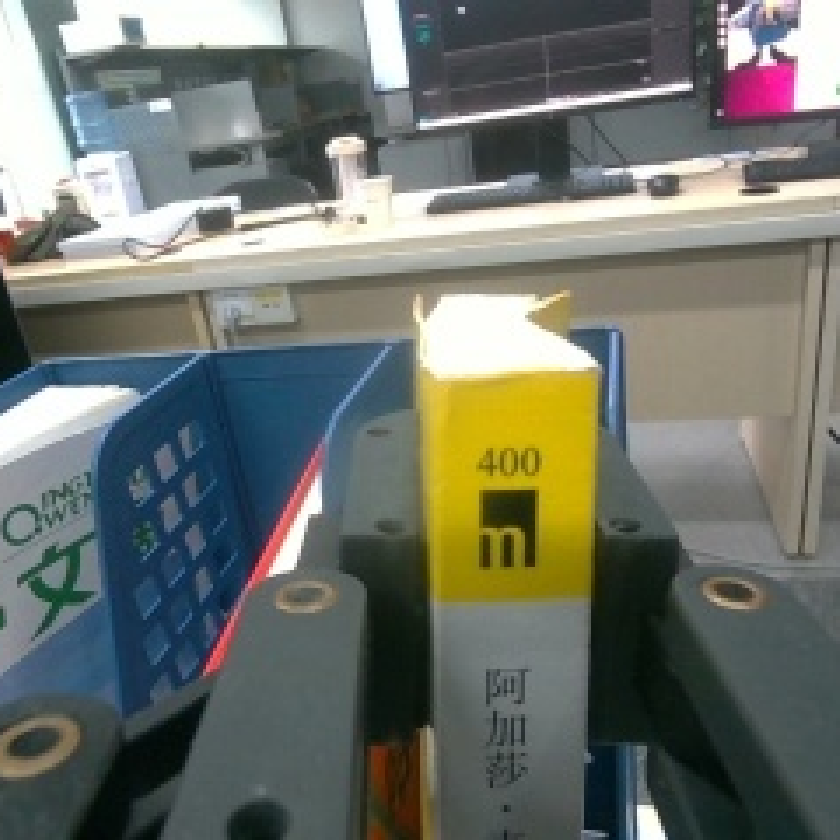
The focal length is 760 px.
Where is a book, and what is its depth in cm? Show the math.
Pixel: (505, 379)
Edges: (428, 567), (589, 567)
Size in pixels = 589 - 428 = 161 px
Actual size ≈ 1.6 cm
Distance = focal length · actual size / size in pixels = 760 · 1.6 / 161 = 7.6 cm
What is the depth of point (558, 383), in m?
0.070
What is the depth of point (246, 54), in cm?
470.9
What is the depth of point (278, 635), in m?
0.065
